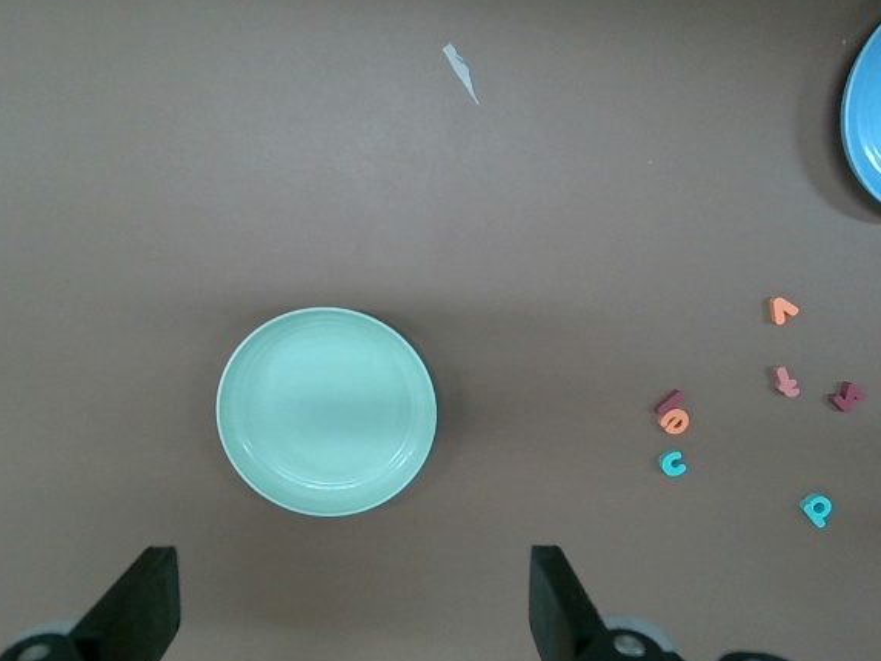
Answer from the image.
the green plate at pixel (325, 392) real width: 19.7 cm
